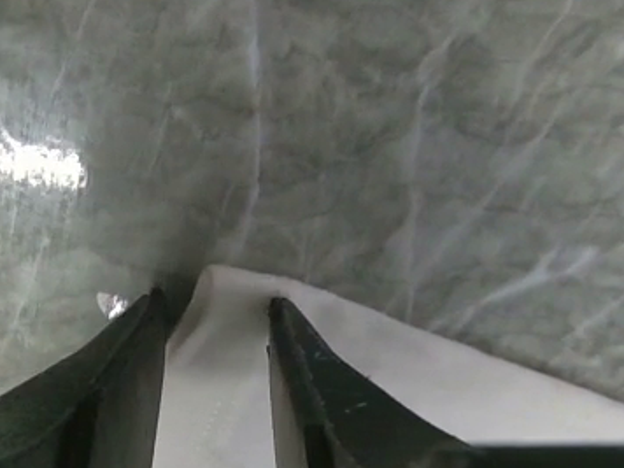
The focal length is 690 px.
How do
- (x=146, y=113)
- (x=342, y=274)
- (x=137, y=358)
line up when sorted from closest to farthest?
(x=137, y=358), (x=146, y=113), (x=342, y=274)

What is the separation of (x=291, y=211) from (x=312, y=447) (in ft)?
0.253

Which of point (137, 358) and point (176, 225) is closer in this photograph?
point (137, 358)

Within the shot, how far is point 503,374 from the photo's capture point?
0.172m

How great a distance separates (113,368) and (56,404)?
14 mm

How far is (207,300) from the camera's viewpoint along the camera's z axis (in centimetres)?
15.1

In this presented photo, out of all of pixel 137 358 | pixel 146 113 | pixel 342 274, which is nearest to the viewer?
pixel 137 358

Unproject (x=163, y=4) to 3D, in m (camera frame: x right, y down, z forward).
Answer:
(-0.027, -0.042, 0.123)

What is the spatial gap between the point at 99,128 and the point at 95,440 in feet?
0.246

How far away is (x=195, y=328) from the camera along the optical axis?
15.4cm

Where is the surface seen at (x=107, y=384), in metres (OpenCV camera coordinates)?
(-0.028, 0.021, 0.092)

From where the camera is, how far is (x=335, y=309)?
157 millimetres

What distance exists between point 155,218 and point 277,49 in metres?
0.042

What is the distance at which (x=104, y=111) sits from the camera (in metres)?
0.129

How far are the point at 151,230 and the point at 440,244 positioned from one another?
0.063 m

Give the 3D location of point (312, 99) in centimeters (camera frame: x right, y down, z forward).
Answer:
(0.0, -2.6, 13.5)

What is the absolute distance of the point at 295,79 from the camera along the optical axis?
0.132 m

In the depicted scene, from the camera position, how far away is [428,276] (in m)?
0.156

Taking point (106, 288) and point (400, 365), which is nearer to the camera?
point (106, 288)

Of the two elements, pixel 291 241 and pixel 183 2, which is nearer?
pixel 183 2

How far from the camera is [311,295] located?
154 mm

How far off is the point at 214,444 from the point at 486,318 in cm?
7.3

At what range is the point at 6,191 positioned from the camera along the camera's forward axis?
5.25 inches
